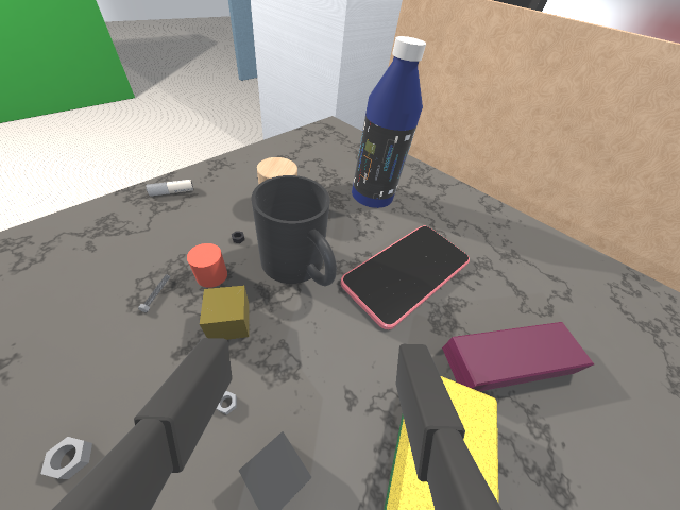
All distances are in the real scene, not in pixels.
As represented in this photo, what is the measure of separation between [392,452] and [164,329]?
0.687 ft

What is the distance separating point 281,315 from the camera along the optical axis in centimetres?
26.3

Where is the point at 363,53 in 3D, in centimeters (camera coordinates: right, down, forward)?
(9.4, -79.3, 109.6)

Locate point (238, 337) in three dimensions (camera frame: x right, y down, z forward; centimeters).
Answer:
(-8.8, 7.2, 24.2)

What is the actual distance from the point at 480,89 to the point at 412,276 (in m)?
0.460

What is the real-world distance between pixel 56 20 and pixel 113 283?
232.0 cm

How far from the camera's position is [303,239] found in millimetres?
242

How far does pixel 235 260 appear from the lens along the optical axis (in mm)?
298

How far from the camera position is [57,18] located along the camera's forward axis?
156.2 centimetres

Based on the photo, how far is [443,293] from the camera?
30.2cm

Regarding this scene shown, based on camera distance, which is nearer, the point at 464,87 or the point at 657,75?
the point at 657,75

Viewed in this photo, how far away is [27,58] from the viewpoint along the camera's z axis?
1561 millimetres

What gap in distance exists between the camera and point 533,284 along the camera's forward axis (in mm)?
327

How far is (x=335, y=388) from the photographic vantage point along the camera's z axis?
0.226 m

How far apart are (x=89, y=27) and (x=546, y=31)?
2423mm

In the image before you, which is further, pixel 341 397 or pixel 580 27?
pixel 580 27

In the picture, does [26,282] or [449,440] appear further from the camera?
[26,282]
